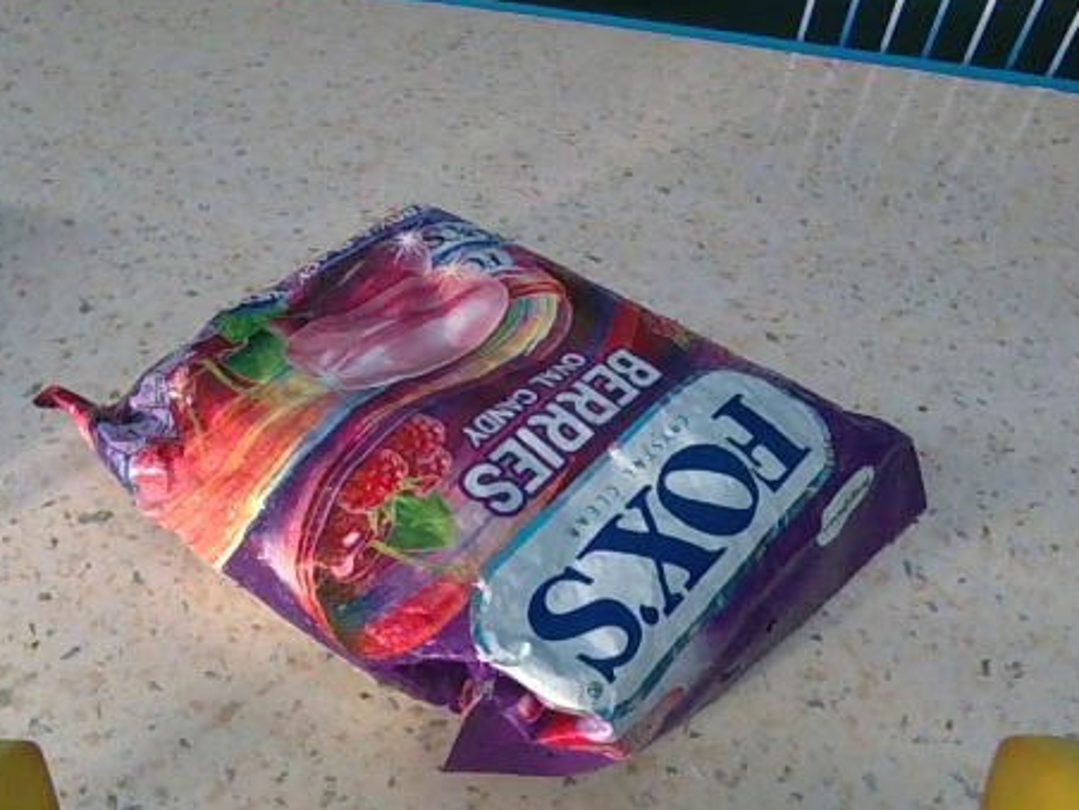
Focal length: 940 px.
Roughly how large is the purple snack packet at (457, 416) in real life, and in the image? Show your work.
Physical span ≈ 13.4 cm
Endpoints: (292, 276), (749, 664)
Span in the image = √((749 − 292)² + (664 − 276)²) = 599 px
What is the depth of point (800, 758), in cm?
18.1
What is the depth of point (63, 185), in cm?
29.2
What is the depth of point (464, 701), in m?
0.166
